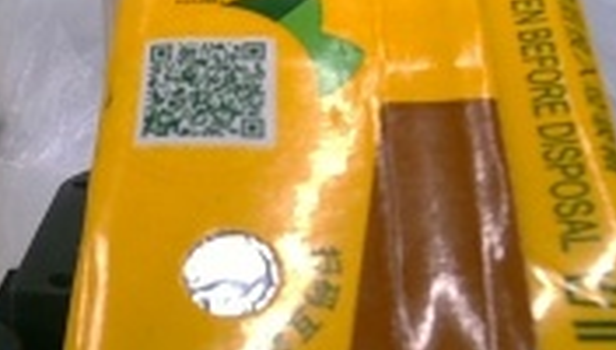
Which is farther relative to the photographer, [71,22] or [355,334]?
[71,22]

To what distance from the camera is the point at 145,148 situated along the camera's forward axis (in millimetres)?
69

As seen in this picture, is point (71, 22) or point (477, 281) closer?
point (477, 281)

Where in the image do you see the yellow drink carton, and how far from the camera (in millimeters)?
(376, 194), 70 millimeters

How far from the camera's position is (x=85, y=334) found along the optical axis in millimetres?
60

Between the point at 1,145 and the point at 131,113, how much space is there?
0.362ft

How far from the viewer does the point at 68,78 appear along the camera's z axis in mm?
182

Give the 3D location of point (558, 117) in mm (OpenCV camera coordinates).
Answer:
(24, -5, 77)

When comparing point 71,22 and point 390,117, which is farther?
point 71,22

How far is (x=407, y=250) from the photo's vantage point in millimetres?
67

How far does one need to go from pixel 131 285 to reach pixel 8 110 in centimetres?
12.6

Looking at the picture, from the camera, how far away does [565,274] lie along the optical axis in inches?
2.70

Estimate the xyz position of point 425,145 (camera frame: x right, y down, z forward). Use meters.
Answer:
(0.011, -0.003, 0.073)

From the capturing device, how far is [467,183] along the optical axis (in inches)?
2.83

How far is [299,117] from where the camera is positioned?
0.239 feet

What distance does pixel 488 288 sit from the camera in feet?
0.219
